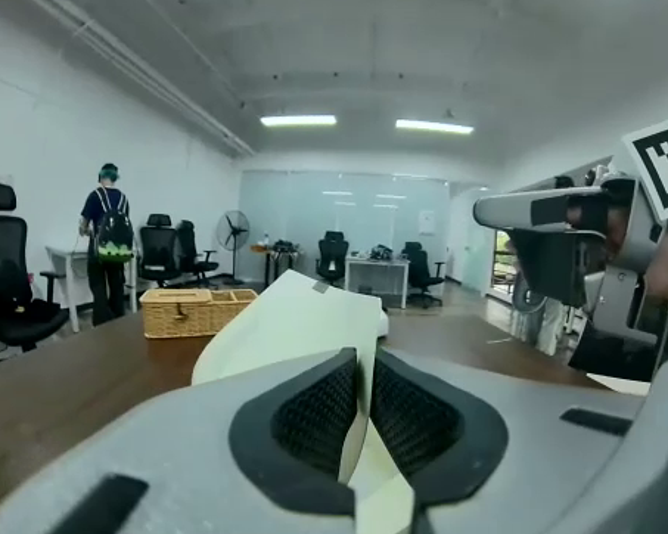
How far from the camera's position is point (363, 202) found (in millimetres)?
4128

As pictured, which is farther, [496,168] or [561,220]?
[496,168]

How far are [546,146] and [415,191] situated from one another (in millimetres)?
2504

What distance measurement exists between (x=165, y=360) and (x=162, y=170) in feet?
11.636

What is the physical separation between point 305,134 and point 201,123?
210.1cm

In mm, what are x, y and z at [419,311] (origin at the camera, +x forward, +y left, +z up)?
(3263, -1291, -708)

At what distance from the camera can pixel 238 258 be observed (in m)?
4.442

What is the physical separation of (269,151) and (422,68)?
3.325 metres

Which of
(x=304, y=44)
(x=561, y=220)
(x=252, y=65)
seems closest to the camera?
(x=561, y=220)

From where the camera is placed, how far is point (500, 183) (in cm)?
367.4

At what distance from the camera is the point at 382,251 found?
335.1cm

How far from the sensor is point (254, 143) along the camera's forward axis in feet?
14.064

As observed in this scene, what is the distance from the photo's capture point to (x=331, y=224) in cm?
422.3

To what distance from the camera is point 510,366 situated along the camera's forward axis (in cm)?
41.9

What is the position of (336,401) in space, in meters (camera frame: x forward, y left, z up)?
(0.081, 0.000, -0.052)

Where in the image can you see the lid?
[297, 326]

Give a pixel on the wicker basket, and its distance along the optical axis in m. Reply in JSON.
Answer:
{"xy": [192, 310], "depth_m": 0.534}

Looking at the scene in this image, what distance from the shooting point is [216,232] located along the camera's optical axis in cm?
411.3

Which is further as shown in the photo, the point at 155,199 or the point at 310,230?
the point at 310,230
